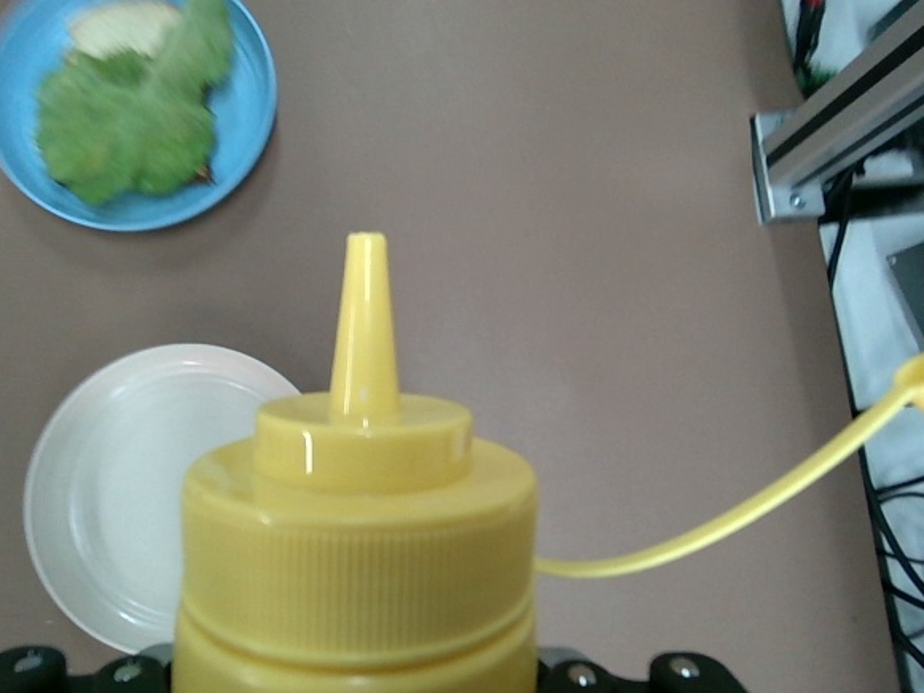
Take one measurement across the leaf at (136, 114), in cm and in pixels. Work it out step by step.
Actual size ≈ 13.5 cm
Edge pixels: (44, 157), (225, 75)
Apparent size = √((225 - 44)² + (157 - 75)²) = 199 px
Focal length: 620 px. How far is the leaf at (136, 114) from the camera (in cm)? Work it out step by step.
Depth = focal length × actual size / apparent size = 620 × 13.5 / 199 = 42.1 cm
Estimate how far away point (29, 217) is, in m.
0.434
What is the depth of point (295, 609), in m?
0.075
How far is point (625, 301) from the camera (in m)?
0.442
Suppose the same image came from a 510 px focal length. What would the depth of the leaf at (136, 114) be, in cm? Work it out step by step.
Depth = focal length × actual size / apparent size = 510 × 13.5 / 199 = 34.6 cm
